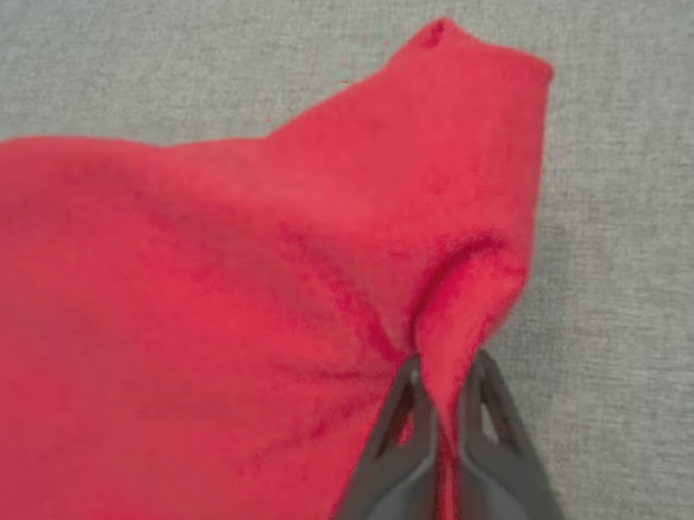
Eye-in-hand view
What is the depth value of the spot at pixel (46, 436)?
15.6 centimetres
How far from the camera would you say the spot at pixel (690, 75) is?
16.1 centimetres
Can you estimate how far the spot at pixel (569, 373) is from the spot at pixel (46, 436)?
13.2 centimetres
